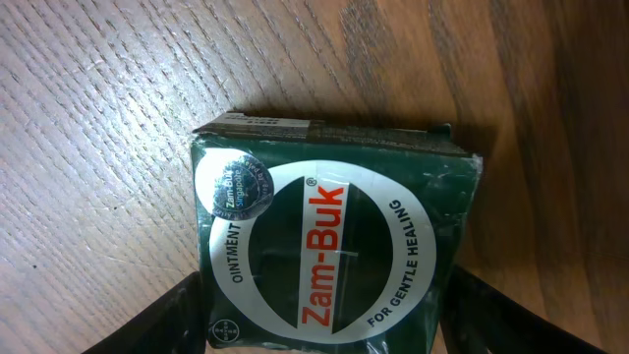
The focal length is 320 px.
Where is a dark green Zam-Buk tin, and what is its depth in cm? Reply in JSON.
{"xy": [332, 203], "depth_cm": 6.9}
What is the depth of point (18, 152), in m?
0.100
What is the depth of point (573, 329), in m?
0.111
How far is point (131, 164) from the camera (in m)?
0.098
